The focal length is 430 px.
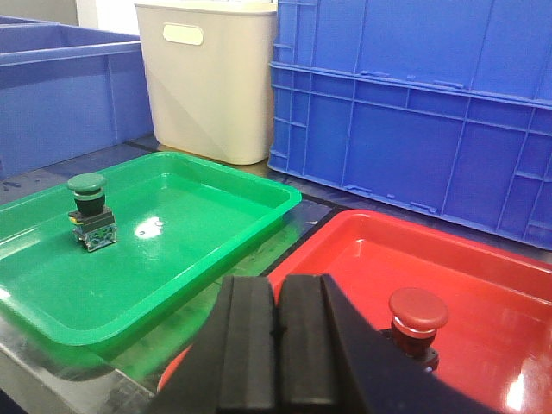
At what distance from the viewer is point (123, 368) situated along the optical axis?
0.317 metres

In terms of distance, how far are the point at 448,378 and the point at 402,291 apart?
0.293 feet

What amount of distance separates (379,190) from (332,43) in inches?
8.01

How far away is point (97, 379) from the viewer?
29.2cm

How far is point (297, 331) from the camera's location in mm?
90

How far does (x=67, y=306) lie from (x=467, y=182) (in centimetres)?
44.8

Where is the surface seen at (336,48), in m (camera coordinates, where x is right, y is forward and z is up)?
(0.079, 0.547, 0.185)

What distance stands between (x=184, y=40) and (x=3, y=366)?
0.480 metres

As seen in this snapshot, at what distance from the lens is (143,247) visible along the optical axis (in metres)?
0.462

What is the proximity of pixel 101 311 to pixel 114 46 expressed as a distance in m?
0.463

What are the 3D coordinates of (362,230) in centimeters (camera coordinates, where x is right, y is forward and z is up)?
(10.0, 48.5, -4.4)

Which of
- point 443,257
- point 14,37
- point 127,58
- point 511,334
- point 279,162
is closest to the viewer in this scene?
point 511,334

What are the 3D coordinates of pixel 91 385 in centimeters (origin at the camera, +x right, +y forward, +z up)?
(-12.3, 28.7, -13.0)

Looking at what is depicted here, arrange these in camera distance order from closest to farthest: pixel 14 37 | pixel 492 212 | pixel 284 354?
pixel 284 354 → pixel 492 212 → pixel 14 37

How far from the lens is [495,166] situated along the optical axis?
1.599ft

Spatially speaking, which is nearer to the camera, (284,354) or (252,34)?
(284,354)

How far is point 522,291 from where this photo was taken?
412 millimetres

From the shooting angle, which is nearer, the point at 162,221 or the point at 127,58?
the point at 162,221

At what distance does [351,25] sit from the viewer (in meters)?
0.528

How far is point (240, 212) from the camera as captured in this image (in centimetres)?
54.1

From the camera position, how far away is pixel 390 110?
533 millimetres

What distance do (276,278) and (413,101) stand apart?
0.286 meters

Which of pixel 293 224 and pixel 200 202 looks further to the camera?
pixel 200 202
